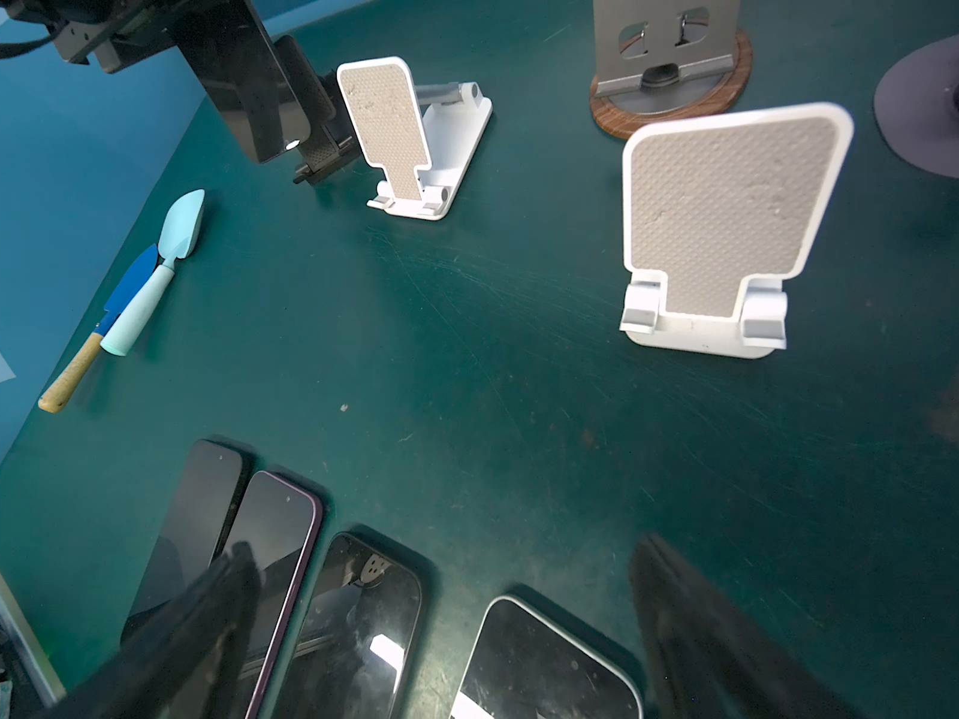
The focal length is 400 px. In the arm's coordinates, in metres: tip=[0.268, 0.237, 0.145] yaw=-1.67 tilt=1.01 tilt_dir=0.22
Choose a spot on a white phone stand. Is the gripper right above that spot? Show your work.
White phone stand: pixel (422, 148)
Going straight down, the gripper lands at: (549, 554)
Offset right in the image ≈ -0.046 m
Offset up in the image ≈ 0.239 m
Image right, in the arm's axes = (cos(yaw), sin(yaw)) = (cos(-1.67), sin(-1.67)) = (-0.099, -0.995)
Image up, in the arm's axes = (-sin(yaw), cos(yaw)) = (0.995, -0.099)
Move = offset right × image right + offset up × image up = -0.046 × (-0.099, -0.995) + 0.239 × (0.995, -0.099) = (0.242, 0.022) m
New position = tip + move = (0.268, 0.237) + (0.242, 0.022) = (0.510, 0.259) m
Length of the move = √(0.242² + 0.022²) = 0.243 m
Lined up (within 0.02 m)? 0.243 ≥ 0.02, so no
